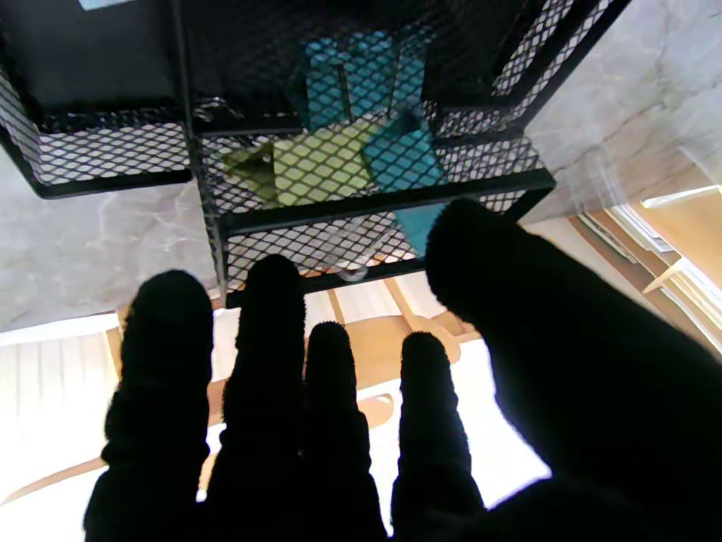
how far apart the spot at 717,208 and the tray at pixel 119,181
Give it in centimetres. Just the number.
68.9
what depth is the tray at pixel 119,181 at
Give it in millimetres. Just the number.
144
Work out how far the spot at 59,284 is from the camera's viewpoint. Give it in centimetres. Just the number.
25.9
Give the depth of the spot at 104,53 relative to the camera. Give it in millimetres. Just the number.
140
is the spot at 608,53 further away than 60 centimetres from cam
no
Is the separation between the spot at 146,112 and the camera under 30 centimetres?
yes
